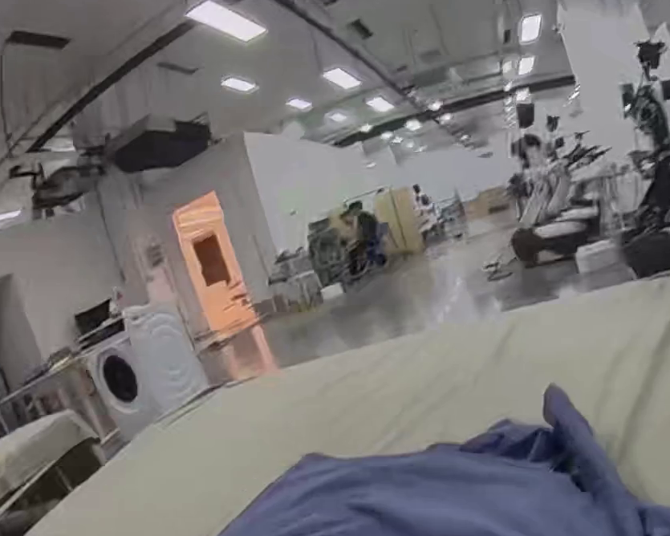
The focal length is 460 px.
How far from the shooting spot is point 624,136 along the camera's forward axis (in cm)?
514.3

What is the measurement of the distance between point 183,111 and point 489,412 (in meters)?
8.706

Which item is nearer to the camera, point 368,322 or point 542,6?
point 368,322

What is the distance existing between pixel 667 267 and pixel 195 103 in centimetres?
822.9

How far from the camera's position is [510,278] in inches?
151.01

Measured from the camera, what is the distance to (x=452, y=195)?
25.565ft

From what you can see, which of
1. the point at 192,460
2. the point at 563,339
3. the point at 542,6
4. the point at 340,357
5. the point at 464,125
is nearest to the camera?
the point at 563,339

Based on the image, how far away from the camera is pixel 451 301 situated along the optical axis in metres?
3.764

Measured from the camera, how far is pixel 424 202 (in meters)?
7.904

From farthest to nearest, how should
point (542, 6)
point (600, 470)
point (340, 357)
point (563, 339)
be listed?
point (542, 6), point (340, 357), point (563, 339), point (600, 470)

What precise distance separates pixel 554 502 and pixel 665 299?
2.423ft

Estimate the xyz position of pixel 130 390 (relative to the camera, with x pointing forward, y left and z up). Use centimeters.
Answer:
(304.8, 149.1, -75.5)

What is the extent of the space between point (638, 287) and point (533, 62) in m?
7.997

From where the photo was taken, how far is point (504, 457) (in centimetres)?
43.9

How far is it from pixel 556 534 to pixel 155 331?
318.6 cm

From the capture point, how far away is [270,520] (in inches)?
20.55

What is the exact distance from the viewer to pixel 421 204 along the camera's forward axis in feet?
25.919

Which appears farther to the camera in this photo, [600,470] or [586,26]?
[586,26]

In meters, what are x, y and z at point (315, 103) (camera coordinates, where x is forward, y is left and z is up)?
(8.783, 0.529, 3.158)

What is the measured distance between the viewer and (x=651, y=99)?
6.794ft

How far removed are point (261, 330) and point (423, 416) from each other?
5.635 m

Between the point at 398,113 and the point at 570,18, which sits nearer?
the point at 570,18

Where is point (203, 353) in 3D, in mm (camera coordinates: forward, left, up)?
(6082, 1809, -1051)
